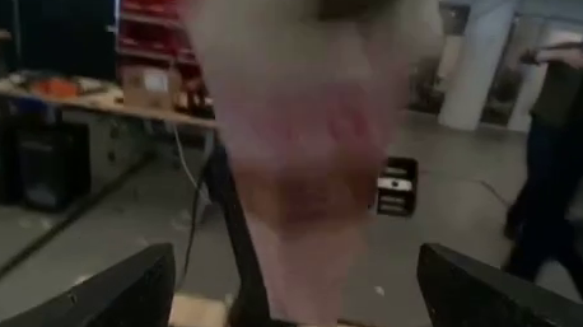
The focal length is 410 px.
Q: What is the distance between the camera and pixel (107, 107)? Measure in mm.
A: 2712 mm
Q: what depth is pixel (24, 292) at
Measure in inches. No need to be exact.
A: 75 in
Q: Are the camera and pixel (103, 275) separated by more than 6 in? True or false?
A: false
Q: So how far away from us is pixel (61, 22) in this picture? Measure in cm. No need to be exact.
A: 409 cm
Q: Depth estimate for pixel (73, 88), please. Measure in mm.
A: 2929 mm
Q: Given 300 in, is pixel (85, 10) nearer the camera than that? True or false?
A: true
